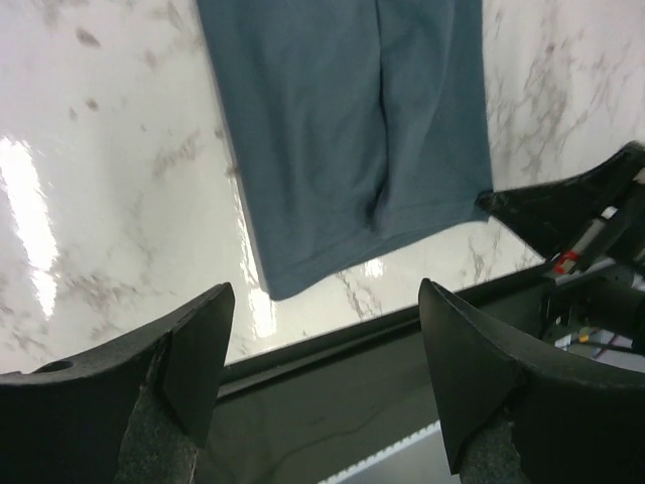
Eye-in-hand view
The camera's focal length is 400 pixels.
What's the camera's distance to the spot at [88, 276]? No need to be exact. Don't use digits. Nine inches
What's the z-distance of the spot at [122, 376] from the camera? No need to be exact. Don't use digits. Three inches
From the camera's point of view, which is nearer: the spot at [317, 63] or the spot at [265, 431]? The spot at [317, 63]
